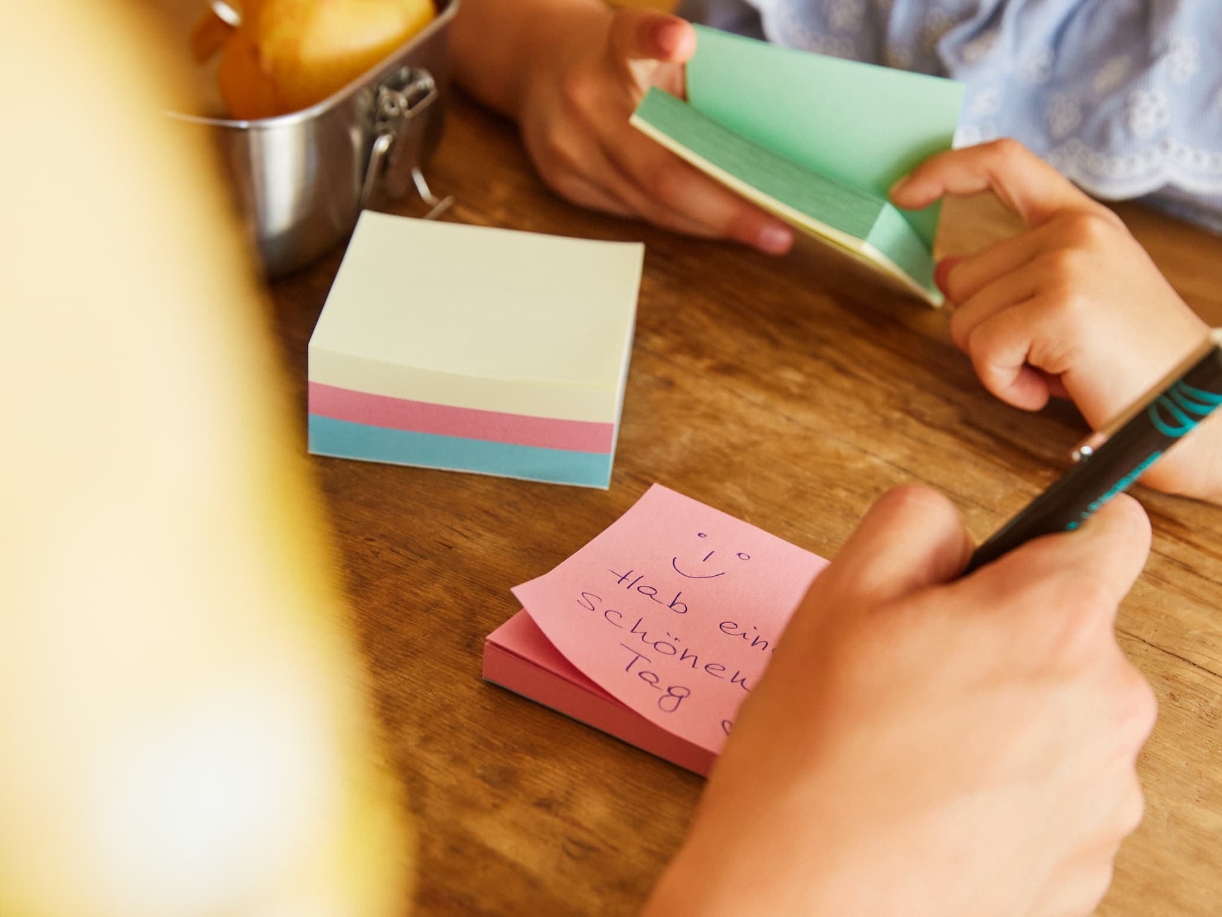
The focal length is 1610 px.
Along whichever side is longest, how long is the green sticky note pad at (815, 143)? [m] Somewhere around 0.082 m.
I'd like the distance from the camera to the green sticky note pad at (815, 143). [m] Roughly 0.431 m.
